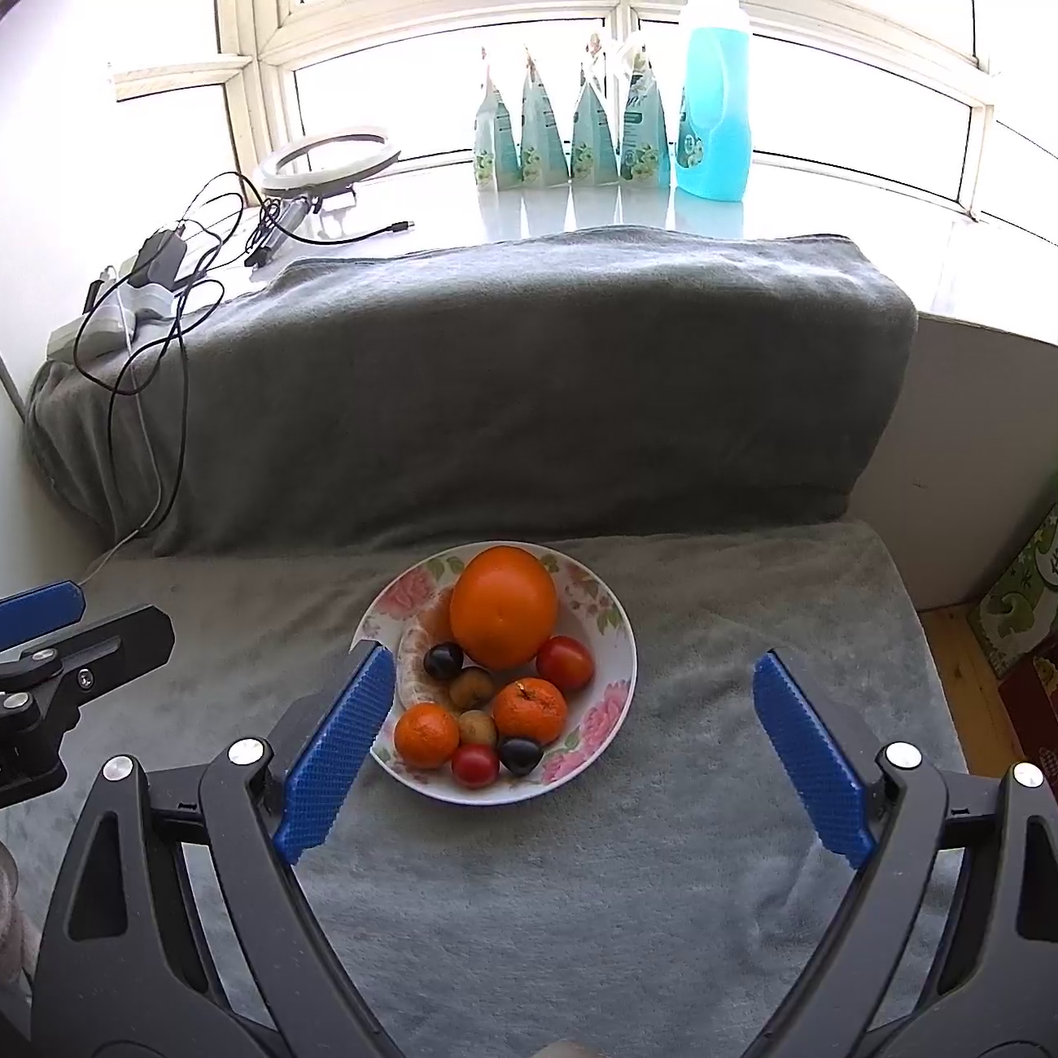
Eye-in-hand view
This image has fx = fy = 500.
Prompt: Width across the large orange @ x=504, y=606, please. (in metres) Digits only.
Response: 0.063

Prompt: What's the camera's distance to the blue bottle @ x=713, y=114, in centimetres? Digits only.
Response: 41.0

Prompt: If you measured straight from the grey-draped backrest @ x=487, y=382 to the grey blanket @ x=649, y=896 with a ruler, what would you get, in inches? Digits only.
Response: 12.8

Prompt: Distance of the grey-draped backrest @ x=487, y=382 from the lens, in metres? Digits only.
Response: 0.315

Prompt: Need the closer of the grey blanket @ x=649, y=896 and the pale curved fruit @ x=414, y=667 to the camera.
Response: grey blanket

